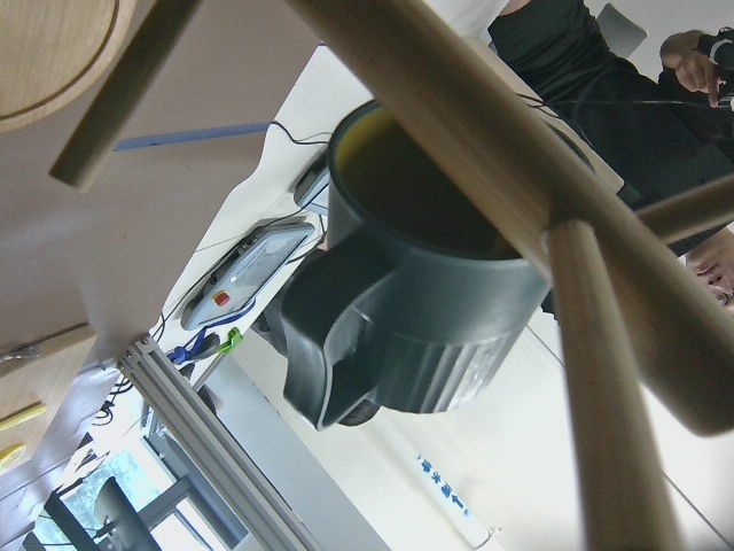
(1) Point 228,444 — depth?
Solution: 26.9 inches
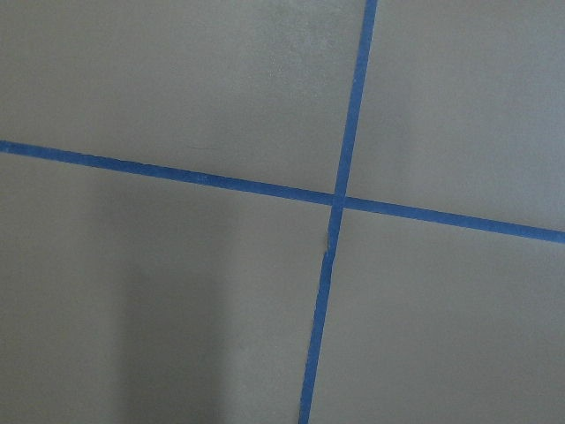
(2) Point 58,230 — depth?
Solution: 13.7 inches
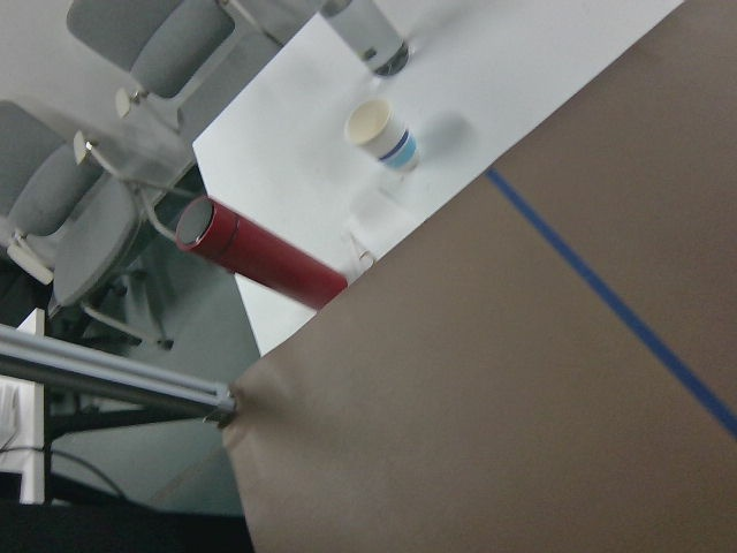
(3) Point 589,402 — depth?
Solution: 14.6 inches
